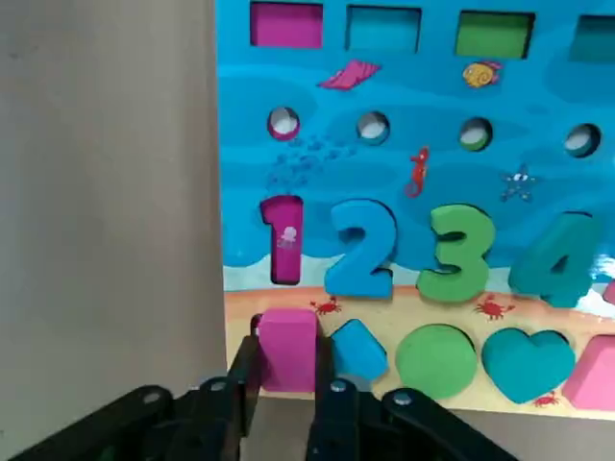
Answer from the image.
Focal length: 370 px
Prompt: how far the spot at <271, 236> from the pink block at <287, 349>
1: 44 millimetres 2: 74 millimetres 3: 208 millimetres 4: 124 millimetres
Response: 1

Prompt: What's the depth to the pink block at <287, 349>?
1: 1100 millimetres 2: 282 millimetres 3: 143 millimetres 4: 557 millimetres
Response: 3

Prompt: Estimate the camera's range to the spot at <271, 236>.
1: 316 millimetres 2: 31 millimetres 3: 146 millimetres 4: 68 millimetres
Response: 3

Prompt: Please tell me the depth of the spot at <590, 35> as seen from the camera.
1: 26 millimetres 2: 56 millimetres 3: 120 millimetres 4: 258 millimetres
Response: 3

